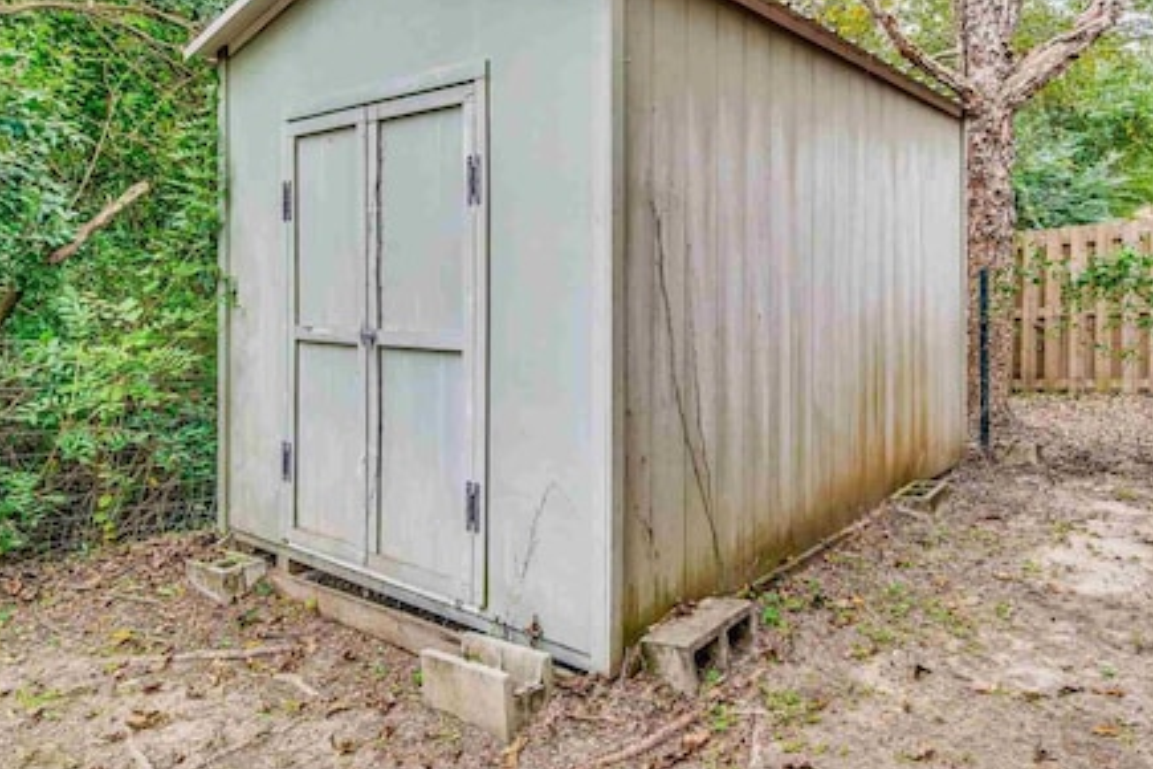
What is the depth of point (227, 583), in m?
3.602
